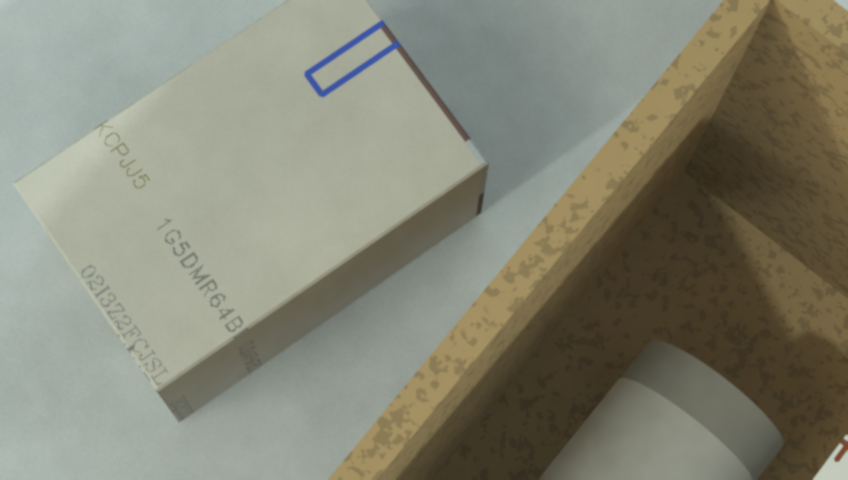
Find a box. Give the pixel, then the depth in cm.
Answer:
(258,194), 61.7 cm

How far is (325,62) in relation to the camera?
2.053 feet

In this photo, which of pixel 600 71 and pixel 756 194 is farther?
pixel 600 71

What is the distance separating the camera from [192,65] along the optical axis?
0.625 m

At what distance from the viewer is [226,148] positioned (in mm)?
620

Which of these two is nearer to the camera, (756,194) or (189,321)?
(189,321)

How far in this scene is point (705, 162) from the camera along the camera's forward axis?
659 mm

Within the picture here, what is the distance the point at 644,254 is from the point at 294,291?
4.96 inches

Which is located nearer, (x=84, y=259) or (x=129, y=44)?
(x=84, y=259)

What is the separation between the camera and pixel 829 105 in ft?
1.809

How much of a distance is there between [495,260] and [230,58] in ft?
0.369

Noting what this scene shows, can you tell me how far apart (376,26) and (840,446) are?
212 millimetres

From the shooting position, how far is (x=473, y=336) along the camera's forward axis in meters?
0.500

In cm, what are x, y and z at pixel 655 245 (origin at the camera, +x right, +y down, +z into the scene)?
(7.4, 0.2, 67.6)

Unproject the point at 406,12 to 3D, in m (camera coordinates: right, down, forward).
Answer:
(-0.006, -0.075, 0.696)

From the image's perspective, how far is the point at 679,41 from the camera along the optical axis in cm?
69.5

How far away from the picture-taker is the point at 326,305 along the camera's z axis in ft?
2.136

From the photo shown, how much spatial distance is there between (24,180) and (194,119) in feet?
0.171
